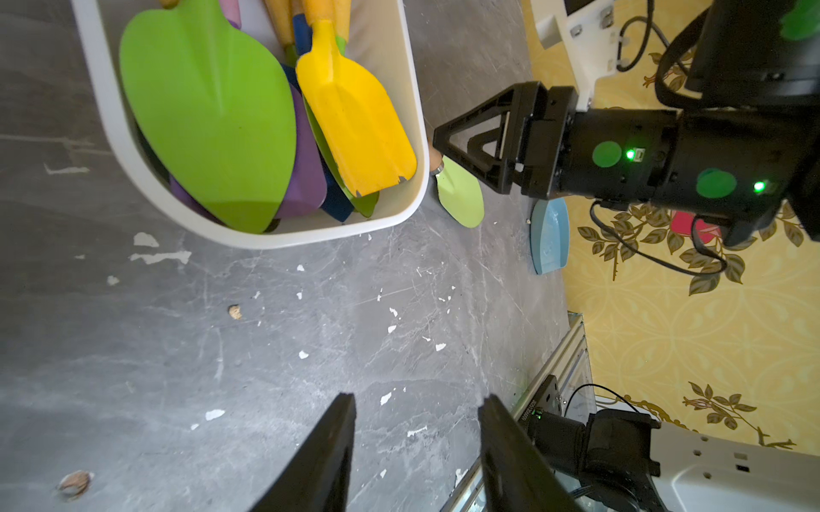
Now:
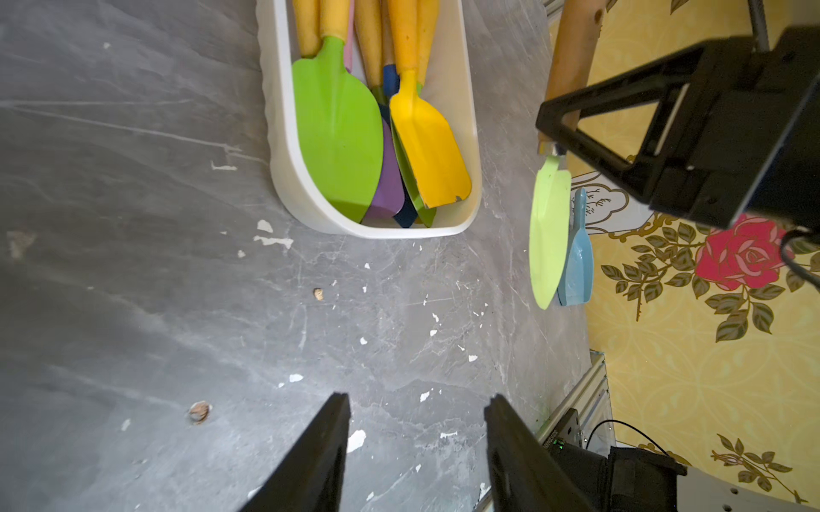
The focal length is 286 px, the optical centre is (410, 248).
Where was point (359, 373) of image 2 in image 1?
[301, 390]
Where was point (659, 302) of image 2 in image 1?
[635, 260]
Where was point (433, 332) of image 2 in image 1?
[392, 328]
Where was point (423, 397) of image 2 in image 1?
[384, 399]
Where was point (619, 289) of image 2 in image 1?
[596, 250]
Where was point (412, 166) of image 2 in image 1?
[337, 146]
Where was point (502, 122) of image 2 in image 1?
[463, 80]
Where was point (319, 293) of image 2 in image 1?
[236, 311]
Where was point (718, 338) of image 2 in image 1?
[691, 292]
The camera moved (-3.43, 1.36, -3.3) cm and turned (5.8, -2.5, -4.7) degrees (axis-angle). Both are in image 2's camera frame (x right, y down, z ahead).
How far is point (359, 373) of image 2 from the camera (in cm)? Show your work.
Same point in image 1: (301, 390)
Lens distortion: small, but non-square pixels can throw off triangulation
Estimated depth ≈ 22.0 cm
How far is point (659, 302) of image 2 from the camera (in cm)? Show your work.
Same point in image 1: (635, 260)
Lens distortion: small
Without the rotation = (635, 260) rotated by (-5.8, 2.5, 4.7) degrees = (656, 310)
Disparity in y = 310 − 302 = 8 px, too small to triangulate
Estimated depth ≈ 56.0 cm
